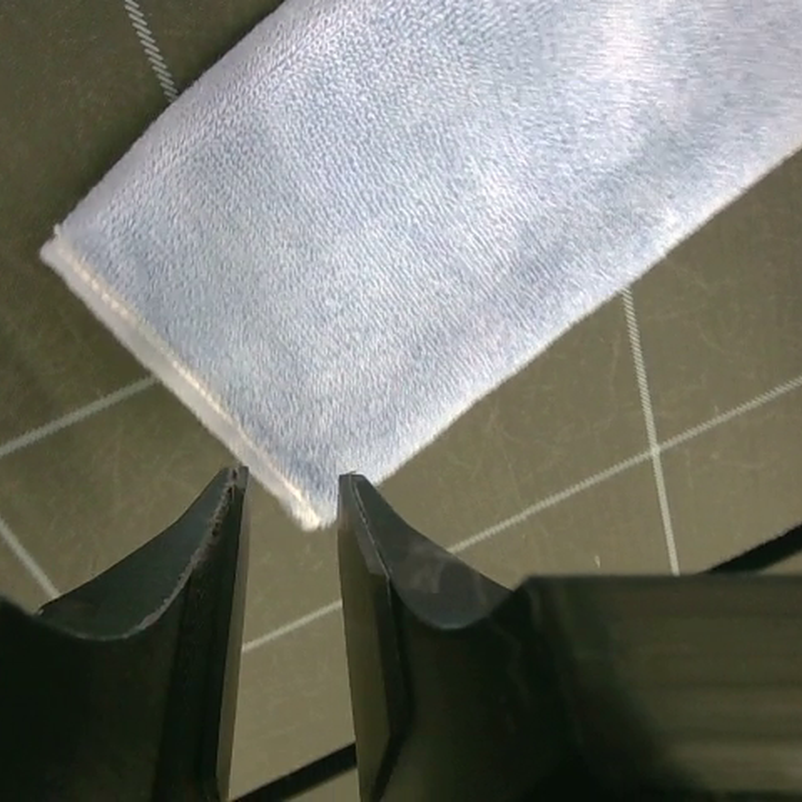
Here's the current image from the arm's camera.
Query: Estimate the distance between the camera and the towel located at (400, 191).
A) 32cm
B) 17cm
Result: B)
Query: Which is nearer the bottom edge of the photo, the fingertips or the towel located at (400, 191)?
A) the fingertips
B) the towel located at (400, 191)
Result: A)
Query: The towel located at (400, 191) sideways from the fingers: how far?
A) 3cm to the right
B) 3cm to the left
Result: A)
